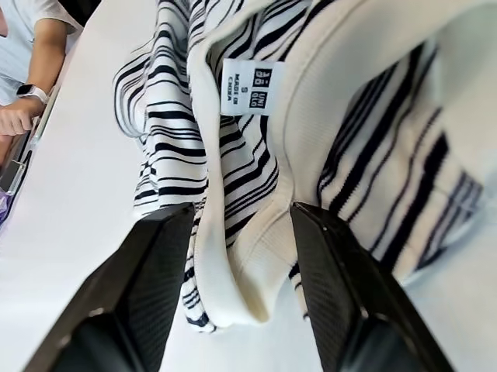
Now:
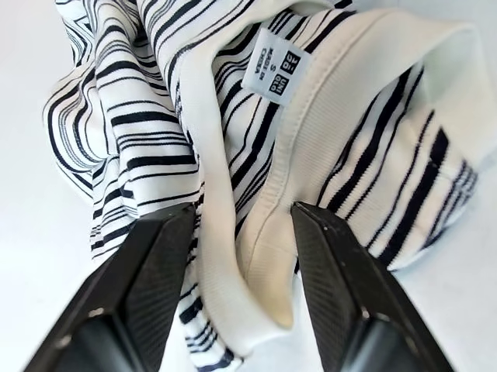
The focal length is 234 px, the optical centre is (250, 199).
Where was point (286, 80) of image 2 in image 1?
moved
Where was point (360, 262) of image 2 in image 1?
on the gripper
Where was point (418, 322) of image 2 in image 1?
on the gripper
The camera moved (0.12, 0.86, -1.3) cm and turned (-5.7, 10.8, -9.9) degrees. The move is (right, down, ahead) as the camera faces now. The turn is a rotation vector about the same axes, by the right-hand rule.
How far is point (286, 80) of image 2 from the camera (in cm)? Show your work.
Same point in image 1: it moved, so can't triangulate
Estimated depth: about 9.6 cm
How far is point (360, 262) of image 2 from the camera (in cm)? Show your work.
Same point in image 1: it moves with the camera, so can't triangulate
Estimated depth: about 6.0 cm
